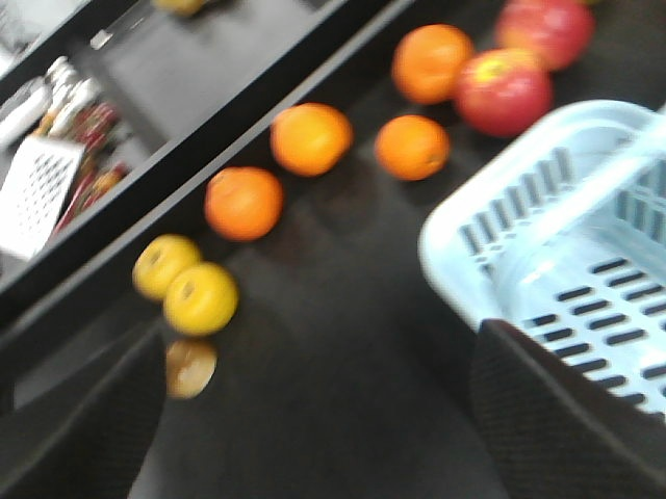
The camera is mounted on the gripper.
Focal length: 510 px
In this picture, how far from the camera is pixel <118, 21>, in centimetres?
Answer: 120.0
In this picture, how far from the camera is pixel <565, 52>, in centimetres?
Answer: 53.6
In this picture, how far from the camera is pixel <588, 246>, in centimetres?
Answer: 47.5
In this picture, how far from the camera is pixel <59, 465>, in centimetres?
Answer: 7.4
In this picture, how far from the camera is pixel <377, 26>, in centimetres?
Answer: 67.1
